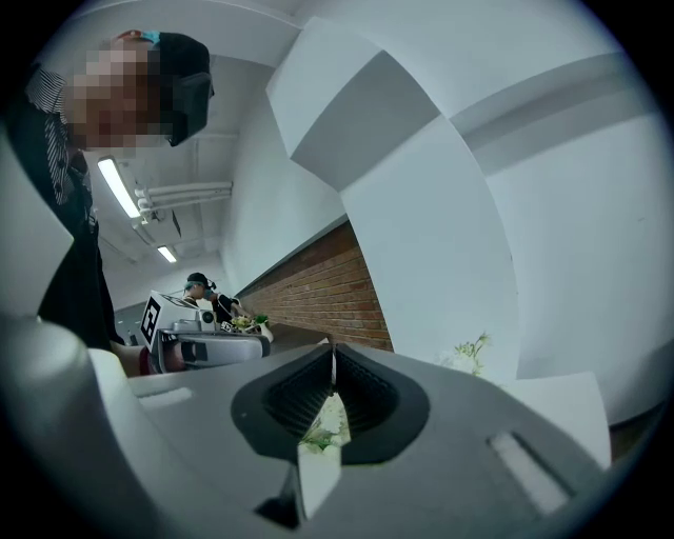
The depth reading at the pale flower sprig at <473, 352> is 32.4 cm.
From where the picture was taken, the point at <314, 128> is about 34.8 cm away.
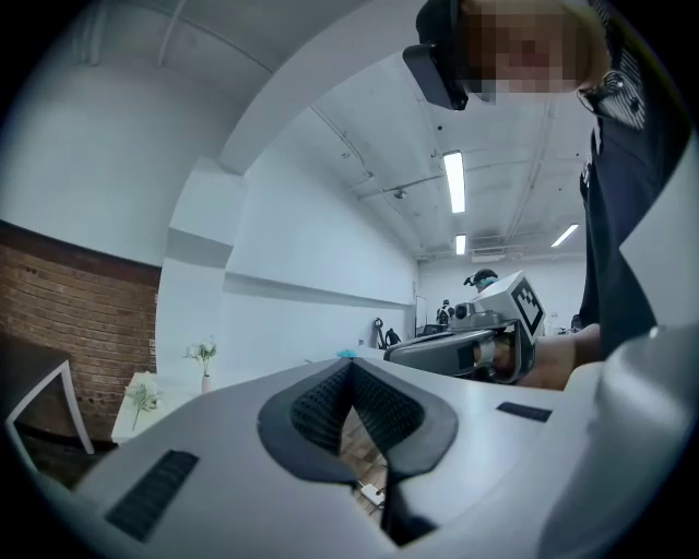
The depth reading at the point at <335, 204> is 205.0 cm.
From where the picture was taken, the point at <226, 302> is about 110.7 cm away.
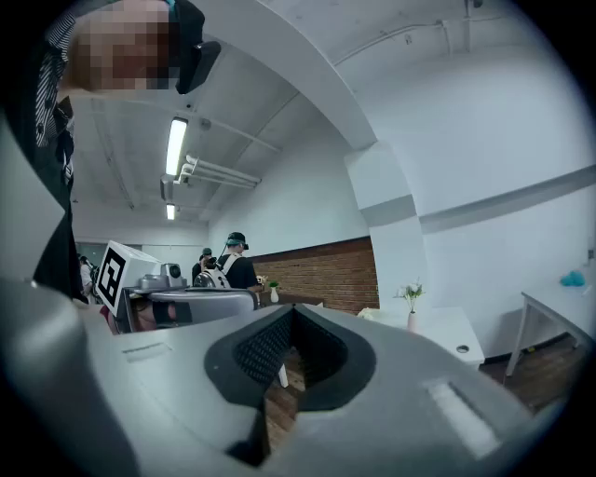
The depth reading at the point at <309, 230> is 161.1 cm.
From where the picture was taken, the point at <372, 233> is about 109.3 cm away.
